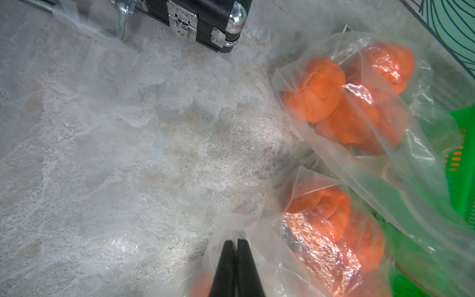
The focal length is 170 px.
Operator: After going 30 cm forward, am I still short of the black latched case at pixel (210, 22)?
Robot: no
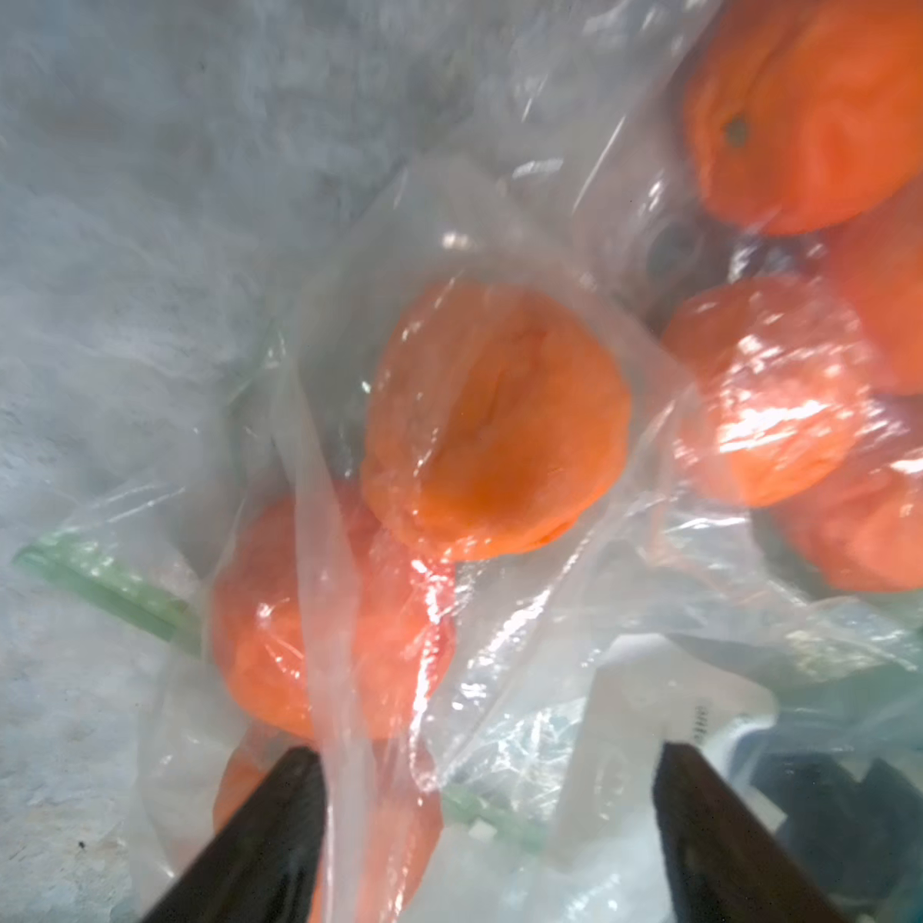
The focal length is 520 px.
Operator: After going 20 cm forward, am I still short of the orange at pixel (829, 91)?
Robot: no
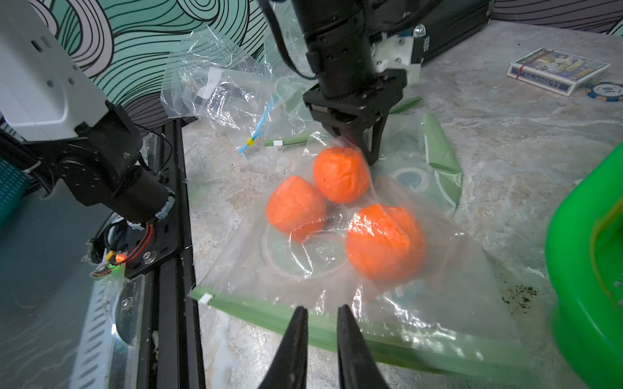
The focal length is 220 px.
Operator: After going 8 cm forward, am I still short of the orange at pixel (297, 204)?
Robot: yes
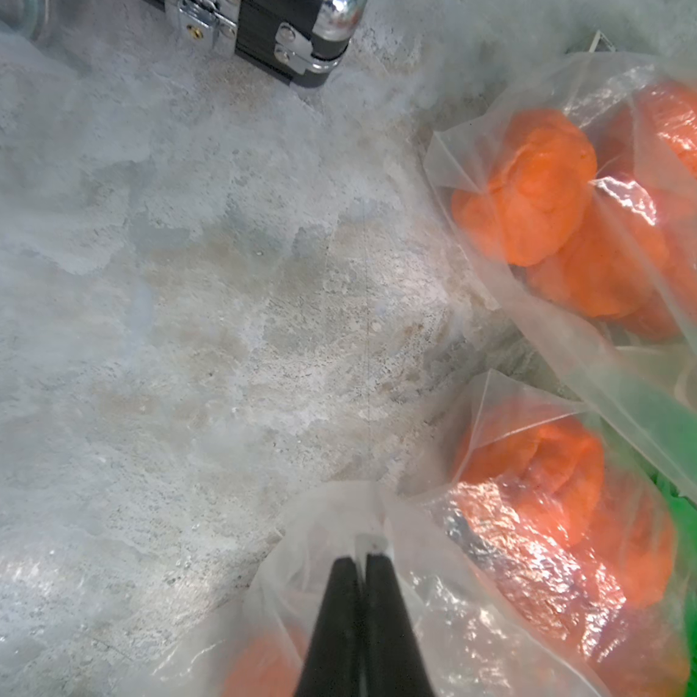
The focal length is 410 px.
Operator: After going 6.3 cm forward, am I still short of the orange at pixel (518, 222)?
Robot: yes
